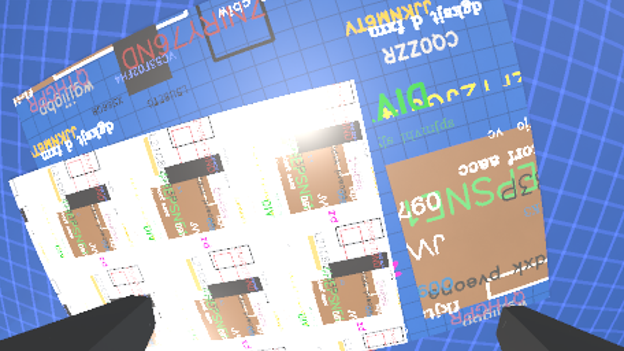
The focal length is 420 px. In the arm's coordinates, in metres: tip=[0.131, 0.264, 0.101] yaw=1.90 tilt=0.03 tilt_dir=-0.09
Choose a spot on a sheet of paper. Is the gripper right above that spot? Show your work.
Sheet of paper: at (227, 235)
Where the gripper would land: (333, 154)
Offset right in the image ~ -0.075 m
Offset up in the image ~ -0.062 m
Image right, in the arm's axes = (cos(yaw), sin(yaw)) = (cos(1.90), sin(1.90)) = (-0.323, 0.946)
Image up, in the arm's axes = (-sin(yaw), cos(yaw)) = (-0.946, -0.323)
Move = offset right * image right + offset up * image up = -0.075 * (-0.323, 0.946) + (-0.062) * (-0.946, -0.323) = (0.083, -0.051) m
Goal = tip + move = (0.131, 0.264) + (0.083, -0.051) = (0.214, 0.213) m
Length of the move = sqrt(0.083**2 + (-0.051)**2) = 0.097 m
Lined up (within 0.02 m)? 0.097 >= 0.02, so no
